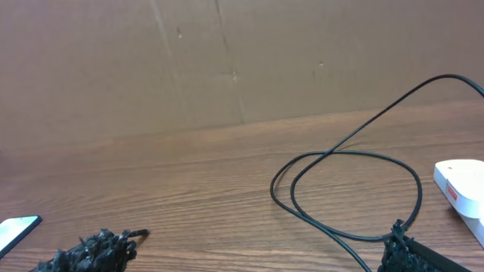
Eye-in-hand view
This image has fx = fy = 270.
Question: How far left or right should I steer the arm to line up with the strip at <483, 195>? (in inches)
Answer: 8.5 to the right

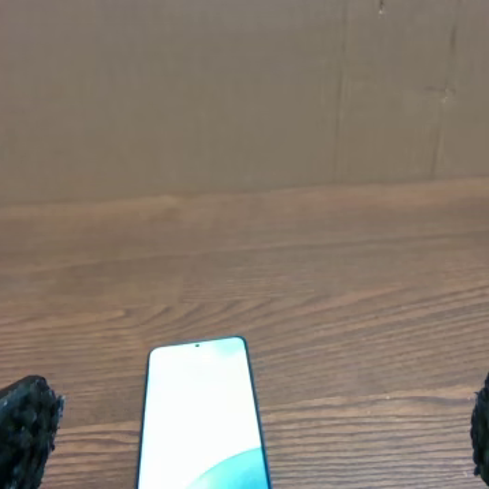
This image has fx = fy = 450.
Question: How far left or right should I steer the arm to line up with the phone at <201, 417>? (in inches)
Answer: 1.8 to the left

